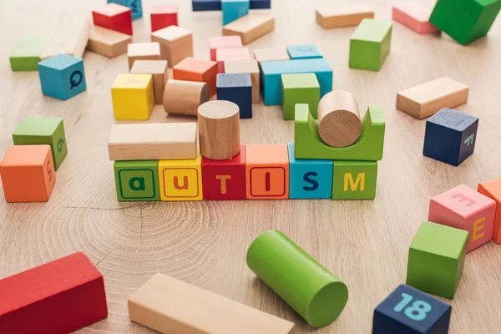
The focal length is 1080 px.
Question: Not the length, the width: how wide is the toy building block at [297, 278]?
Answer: Around 2.8 centimetres, I'd say.

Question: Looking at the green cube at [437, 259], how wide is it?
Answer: 3.1 centimetres or so.

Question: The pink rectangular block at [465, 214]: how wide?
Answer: 2.5 centimetres or so.

